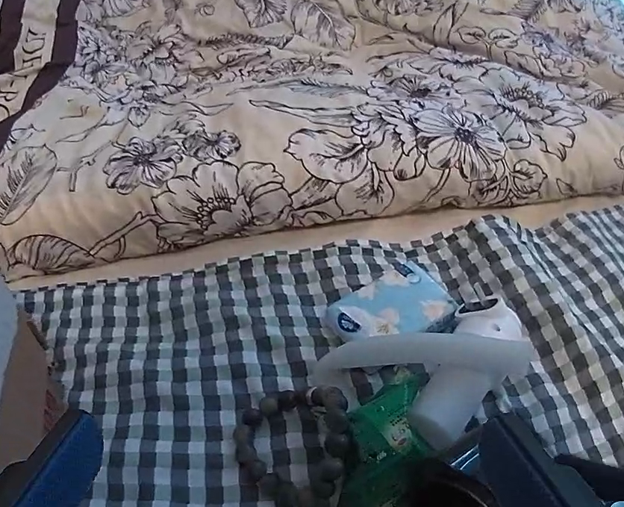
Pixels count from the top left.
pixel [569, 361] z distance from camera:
26.4 centimeters
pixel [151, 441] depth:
23.9 centimeters
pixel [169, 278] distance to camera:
34.7 centimeters
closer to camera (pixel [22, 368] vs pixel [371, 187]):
pixel [22, 368]
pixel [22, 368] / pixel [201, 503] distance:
11.8 centimeters
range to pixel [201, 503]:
21.2 centimeters
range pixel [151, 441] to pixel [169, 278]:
14.1 centimeters
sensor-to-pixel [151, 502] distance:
20.9 centimeters
